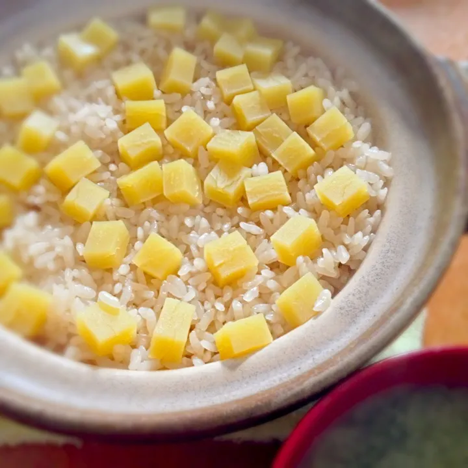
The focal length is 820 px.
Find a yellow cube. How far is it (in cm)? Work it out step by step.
Location: (171, 331)
Edge pixels: (162, 361), (181, 301)
Apparent size = √((181 - 162)² + (361 - 301)²) = 63 px
Physical size ≈ 1.9 cm
Distance from the camera = focal length · physical size / apparent size = 820 · 1.9 / 63 = 24.7 cm
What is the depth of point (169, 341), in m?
0.25
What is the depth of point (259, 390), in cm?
22.8
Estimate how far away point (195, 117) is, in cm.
28.4
